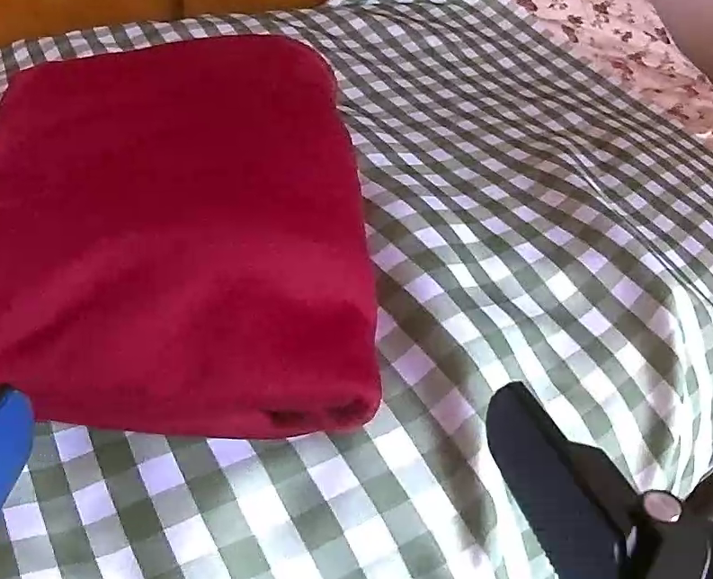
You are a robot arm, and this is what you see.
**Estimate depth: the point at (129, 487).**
18.8 centimetres

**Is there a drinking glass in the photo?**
No, there is no drinking glass in view.

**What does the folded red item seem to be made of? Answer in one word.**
Fabric

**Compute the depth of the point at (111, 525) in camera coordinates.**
17.9 centimetres

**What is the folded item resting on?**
The folded red item is resting on a checked cloth.

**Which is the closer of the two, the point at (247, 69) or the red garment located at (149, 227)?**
The red garment located at (149, 227)

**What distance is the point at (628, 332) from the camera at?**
28.7 centimetres

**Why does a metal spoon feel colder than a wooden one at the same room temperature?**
Metal conducts heat away from your hand faster than wood does.

